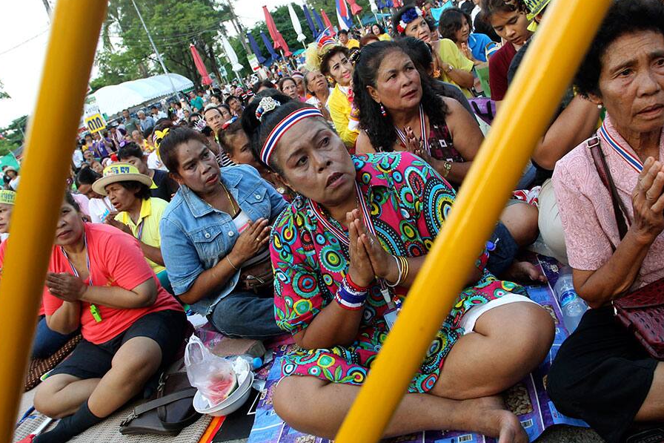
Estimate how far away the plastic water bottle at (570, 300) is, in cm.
257.6
